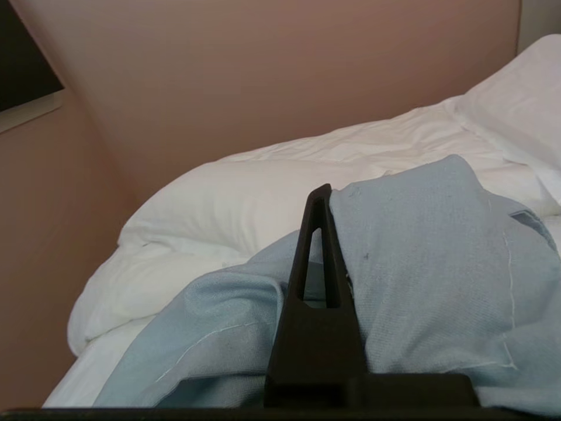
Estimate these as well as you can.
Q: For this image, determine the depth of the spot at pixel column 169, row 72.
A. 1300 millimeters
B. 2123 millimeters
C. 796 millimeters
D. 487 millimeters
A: B
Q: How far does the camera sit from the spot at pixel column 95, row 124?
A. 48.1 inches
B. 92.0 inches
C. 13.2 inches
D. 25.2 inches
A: B
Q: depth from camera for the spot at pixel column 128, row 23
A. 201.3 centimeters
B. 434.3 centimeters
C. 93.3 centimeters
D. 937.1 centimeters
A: A
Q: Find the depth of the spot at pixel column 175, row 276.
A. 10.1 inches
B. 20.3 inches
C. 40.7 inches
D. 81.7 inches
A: C
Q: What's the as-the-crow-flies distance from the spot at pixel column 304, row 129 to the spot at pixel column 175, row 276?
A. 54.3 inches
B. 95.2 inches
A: A
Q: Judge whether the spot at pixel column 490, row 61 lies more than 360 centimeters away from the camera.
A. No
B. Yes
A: A
